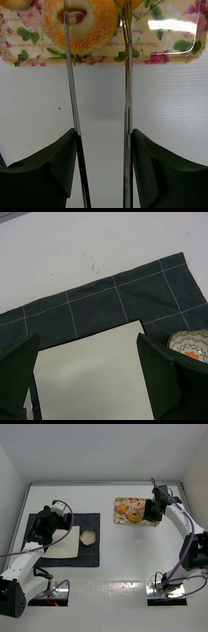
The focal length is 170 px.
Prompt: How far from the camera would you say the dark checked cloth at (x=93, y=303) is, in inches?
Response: 13.3

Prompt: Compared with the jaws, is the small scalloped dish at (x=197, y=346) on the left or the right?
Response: right

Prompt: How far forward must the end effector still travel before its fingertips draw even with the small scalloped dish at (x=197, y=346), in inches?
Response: 2.3

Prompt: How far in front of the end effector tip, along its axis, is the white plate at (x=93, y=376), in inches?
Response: 1.1

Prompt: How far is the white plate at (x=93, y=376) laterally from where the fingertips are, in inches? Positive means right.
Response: 0.2

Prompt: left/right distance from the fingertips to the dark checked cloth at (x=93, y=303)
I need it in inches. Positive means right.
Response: 0.2

